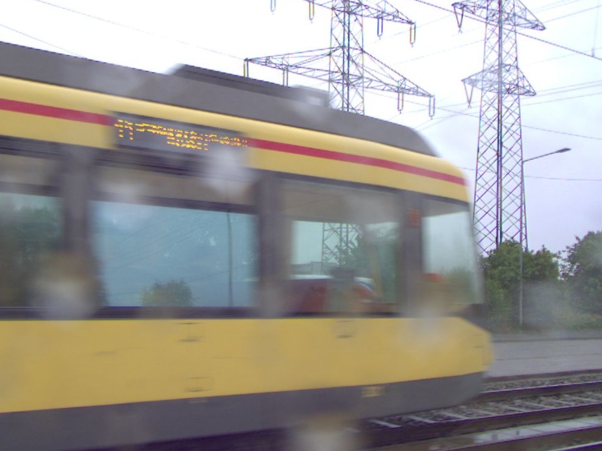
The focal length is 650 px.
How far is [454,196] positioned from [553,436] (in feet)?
9.18

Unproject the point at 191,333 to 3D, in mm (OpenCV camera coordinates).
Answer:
(-912, 861, 5314)

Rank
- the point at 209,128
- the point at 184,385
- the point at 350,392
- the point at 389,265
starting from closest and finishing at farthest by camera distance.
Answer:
the point at 184,385, the point at 209,128, the point at 350,392, the point at 389,265

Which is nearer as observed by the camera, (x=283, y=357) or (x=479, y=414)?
(x=283, y=357)

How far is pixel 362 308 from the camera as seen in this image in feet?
21.2

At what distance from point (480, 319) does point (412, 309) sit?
1.20 m

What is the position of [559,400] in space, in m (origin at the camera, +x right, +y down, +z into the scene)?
(4.06, 2.68, 10.77)

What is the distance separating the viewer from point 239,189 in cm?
580

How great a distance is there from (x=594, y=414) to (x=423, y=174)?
3.93 m

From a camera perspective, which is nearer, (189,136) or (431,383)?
(189,136)

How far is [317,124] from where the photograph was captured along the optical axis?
21.9 ft

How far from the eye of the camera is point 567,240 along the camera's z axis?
43967 millimetres

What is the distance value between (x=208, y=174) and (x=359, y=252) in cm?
174

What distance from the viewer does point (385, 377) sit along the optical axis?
662 centimetres

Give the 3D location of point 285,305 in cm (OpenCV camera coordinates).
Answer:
(-15, 71, 599)

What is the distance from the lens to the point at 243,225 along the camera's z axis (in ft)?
18.8

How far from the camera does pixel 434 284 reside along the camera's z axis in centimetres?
705

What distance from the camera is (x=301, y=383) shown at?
19.6ft

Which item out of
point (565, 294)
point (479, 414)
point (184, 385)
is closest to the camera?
point (184, 385)

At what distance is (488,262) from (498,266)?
116 mm

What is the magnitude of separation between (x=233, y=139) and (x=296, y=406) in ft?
7.84

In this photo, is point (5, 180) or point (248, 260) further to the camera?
point (5, 180)

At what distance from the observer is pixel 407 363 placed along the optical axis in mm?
6849
